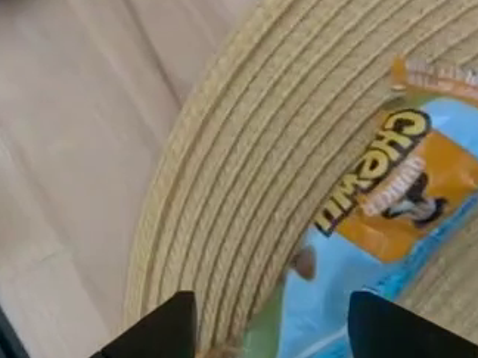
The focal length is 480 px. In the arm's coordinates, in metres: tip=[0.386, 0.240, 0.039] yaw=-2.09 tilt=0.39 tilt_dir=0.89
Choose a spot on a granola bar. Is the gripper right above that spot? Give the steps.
Granola bar: at (373, 240)
Where the gripper would land: (292, 280)
Offset right in the picture ≈ 0.019 m
Offset up in the picture ≈ 0.012 m
Picture right, in the arm's axes = (cos(yaw), sin(yaw)) = (cos(-2.09), sin(-2.09)) = (-0.496, -0.868)
Picture up, in the arm's axes = (-sin(yaw), cos(yaw)) = (0.868, -0.496)
Move = offset right * picture right + offset up * picture up = 0.019 * (-0.496, -0.868) + 0.012 * (0.868, -0.496) = (0.001, -0.022) m
New position = tip + move = (0.386, 0.240) + (0.001, -0.022) = (0.387, 0.218) m
Length of the move = sqrt(0.001^2 + (-0.022)^2) = 0.022 m
Lined up (within 0.02 m)? 0.022 >= 0.02, so no
